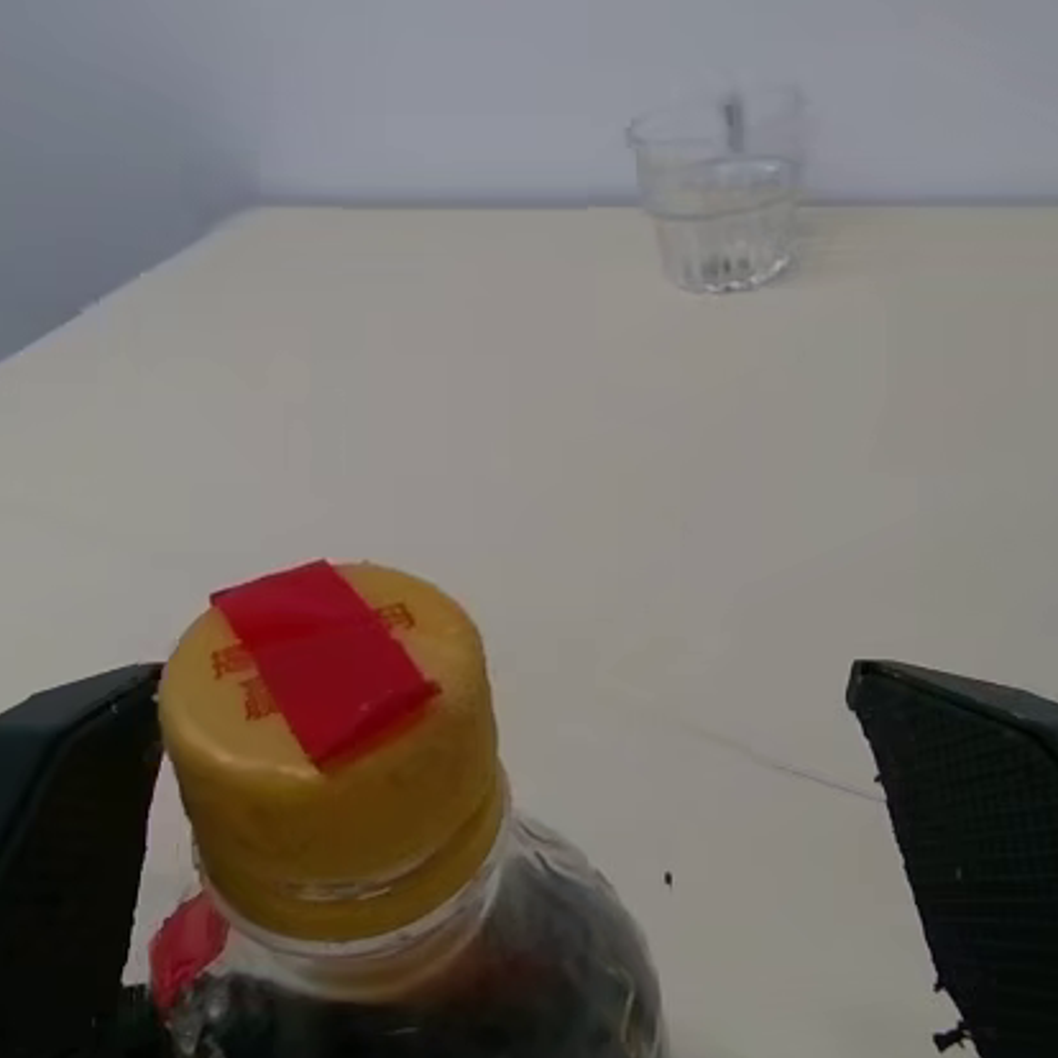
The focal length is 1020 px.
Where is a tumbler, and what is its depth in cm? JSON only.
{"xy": [724, 195], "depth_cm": 47.9}
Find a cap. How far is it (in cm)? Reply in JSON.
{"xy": [330, 747], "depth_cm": 7.5}
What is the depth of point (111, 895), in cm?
7.7
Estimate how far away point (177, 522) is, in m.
0.461
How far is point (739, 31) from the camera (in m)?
0.519
